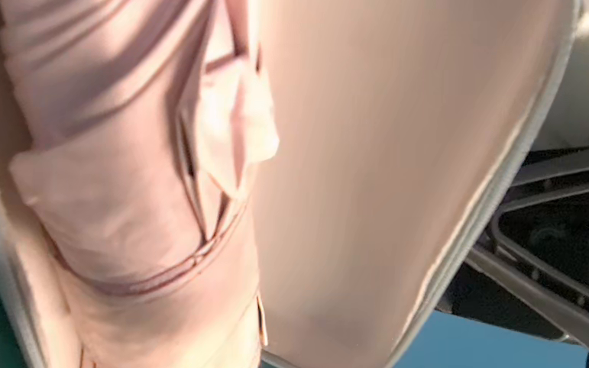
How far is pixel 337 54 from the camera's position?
116 millimetres

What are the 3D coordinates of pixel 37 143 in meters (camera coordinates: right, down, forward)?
(-0.038, -0.006, 0.071)

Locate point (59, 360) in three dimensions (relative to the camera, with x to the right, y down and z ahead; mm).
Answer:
(-48, 34, 98)

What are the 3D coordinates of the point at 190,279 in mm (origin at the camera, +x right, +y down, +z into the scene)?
(-19, 16, 89)

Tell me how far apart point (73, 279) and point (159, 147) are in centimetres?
3.1

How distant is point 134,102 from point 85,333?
1.97 inches

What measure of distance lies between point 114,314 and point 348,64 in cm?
6.9

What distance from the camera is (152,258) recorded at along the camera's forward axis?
0.272 ft

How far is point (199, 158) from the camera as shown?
0.251 ft

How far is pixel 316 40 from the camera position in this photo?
0.11 m

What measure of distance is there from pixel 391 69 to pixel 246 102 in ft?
0.15

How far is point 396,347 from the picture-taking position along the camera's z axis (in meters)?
0.15

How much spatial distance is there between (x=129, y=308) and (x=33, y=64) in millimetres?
44

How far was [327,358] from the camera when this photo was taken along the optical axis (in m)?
0.16

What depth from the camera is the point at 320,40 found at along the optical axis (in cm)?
11.4

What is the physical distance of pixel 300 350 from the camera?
0.526ft

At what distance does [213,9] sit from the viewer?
2.81 inches
